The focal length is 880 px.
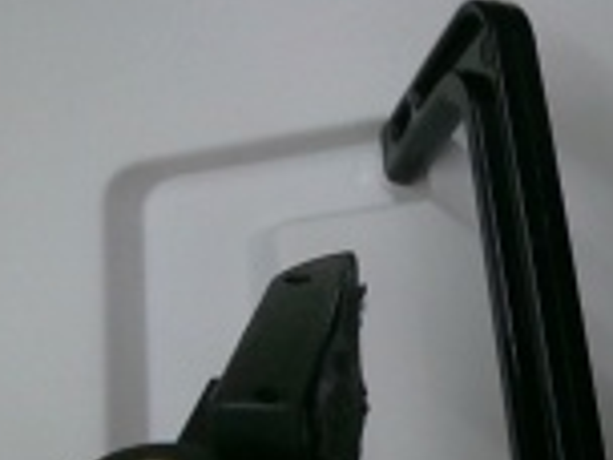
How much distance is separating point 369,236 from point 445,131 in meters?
0.038

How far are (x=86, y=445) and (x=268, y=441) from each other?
9.1cm

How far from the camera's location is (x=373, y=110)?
15.5 cm

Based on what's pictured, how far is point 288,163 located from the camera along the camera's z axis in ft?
0.533

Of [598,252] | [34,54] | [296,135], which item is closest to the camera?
[598,252]

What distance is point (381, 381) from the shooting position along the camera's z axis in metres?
0.148

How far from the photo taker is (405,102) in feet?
0.422

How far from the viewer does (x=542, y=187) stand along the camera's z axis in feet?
0.273

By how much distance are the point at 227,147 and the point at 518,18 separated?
0.082 meters

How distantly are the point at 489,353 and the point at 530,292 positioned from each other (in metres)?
0.065

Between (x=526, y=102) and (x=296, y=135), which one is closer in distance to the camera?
(x=526, y=102)

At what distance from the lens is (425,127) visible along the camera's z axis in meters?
0.121

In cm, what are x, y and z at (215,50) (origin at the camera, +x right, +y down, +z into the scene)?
(-1.6, -3.3, 16.7)

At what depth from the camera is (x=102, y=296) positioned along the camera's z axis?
16.1 centimetres

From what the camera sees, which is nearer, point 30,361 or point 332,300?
point 332,300

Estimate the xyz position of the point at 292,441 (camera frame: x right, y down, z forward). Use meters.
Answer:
(-0.001, 0.017, 0.071)

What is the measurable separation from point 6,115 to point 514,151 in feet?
0.395

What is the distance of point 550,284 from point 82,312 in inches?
3.98

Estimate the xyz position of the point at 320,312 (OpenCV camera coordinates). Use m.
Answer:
(0.002, 0.008, 0.086)

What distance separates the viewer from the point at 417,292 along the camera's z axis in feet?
0.491

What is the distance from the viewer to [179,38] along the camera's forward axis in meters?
0.170

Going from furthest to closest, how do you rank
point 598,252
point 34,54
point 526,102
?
point 34,54 > point 598,252 > point 526,102

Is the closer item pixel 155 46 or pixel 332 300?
pixel 332 300
